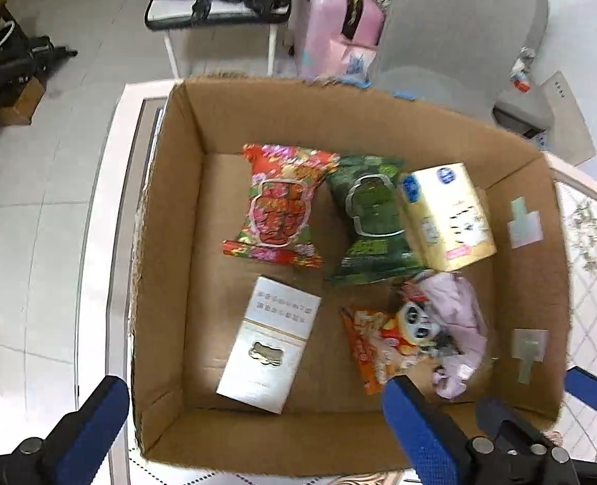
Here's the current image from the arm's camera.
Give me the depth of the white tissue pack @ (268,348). I'd say 9.7 inches.
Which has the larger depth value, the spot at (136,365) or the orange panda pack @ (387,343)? The orange panda pack @ (387,343) lies farther out.
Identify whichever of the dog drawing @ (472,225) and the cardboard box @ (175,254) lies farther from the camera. The dog drawing is deeper.
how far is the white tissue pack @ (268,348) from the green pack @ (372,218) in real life They're about 5.3 inches apart.
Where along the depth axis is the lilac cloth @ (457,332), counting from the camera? Close to 9.5 inches.
